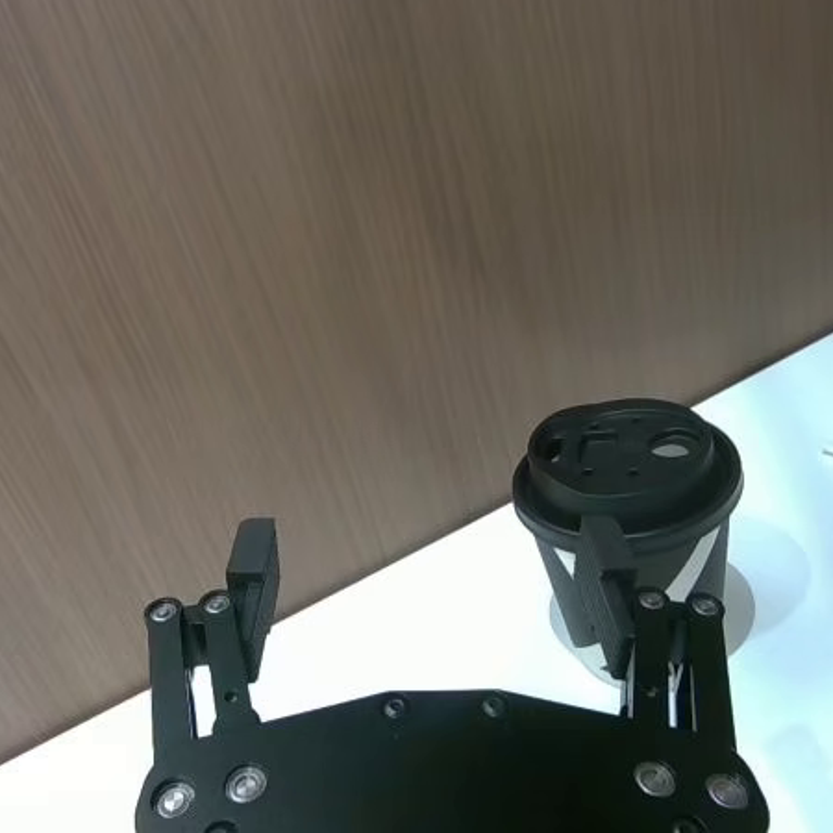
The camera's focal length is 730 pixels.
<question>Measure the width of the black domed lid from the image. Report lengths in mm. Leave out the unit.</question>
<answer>85</answer>
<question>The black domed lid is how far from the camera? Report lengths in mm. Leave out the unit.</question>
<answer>280</answer>
